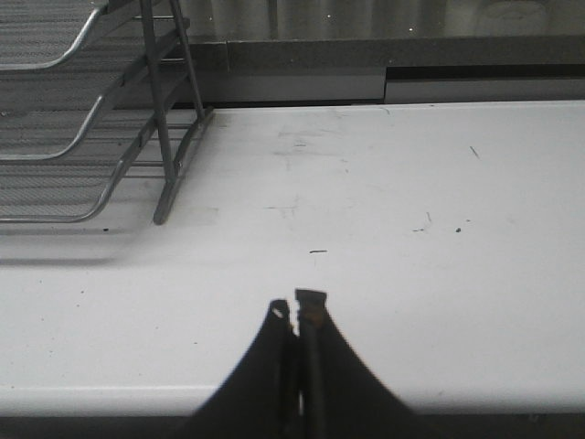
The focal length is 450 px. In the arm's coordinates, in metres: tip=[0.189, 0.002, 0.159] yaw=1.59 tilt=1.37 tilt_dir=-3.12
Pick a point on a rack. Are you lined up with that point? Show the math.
Rack: pixel (69, 144)
Where the gripper would land, going straight down: below the picture
Gap right in the picture ~ -0.164 m
Gap up in the picture ~ 0.223 m
Picture right, in the arm's axes = (cos(yaw), sin(yaw)) = (cos(1.59), sin(1.59)) = (-0.019, 1.000)
Picture up, in the arm's axes = (-sin(yaw), cos(yaw)) = (-1.000, -0.019)
Move = gap right * picture right + gap up * picture up = -0.164 * (-0.019, 1.000) + 0.223 * (-1.000, -0.019) = (-0.220, -0.168) m
New position = tip + move = (0.189, 0.002) + (-0.220, -0.168) = (-0.031, -0.166) m
Distance to move = sqrt((-0.220)**2 + (-0.168)**2) = 0.277 m
Lined up (within 0.02 m)? 0.277 >= 0.02, so no
